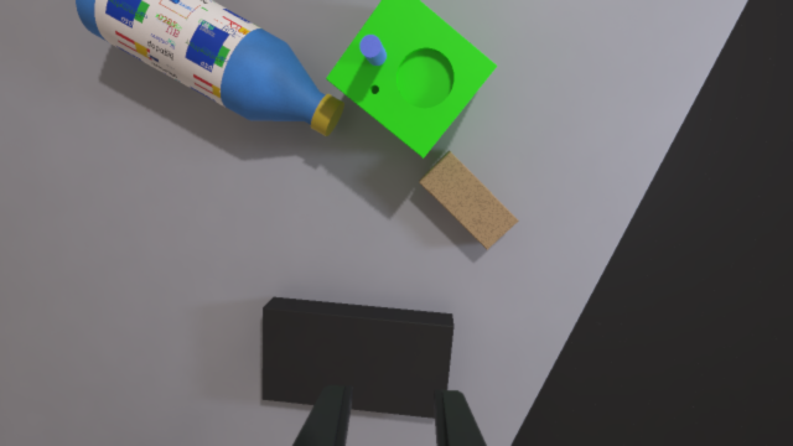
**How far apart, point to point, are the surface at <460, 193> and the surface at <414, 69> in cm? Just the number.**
10.7

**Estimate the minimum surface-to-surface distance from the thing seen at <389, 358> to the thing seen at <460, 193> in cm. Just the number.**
7.2

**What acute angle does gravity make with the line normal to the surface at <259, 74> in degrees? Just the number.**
27

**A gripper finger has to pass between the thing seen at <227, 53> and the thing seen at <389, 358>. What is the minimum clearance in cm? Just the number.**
15.3

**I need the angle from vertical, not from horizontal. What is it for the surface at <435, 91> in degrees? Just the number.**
90

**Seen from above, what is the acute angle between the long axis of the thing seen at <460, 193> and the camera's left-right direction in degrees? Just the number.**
44

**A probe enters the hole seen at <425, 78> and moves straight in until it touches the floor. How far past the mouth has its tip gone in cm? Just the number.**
0.6

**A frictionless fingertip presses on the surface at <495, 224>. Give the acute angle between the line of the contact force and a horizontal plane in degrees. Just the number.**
90

